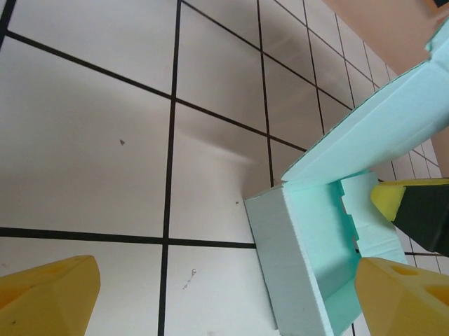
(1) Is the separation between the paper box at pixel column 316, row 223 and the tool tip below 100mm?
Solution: no
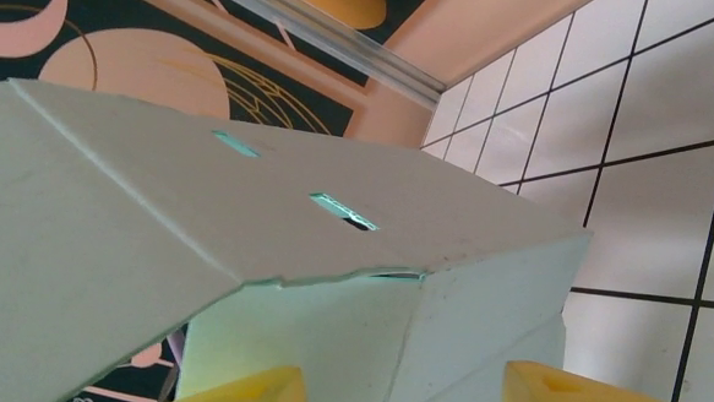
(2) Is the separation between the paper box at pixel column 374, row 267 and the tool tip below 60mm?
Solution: yes
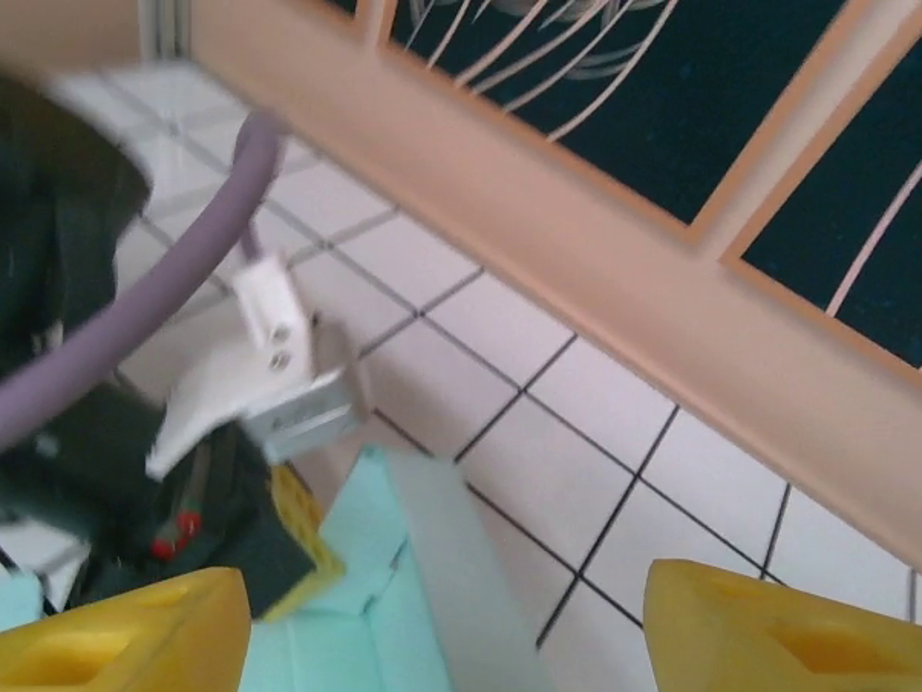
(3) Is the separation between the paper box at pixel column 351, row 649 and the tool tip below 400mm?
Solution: yes
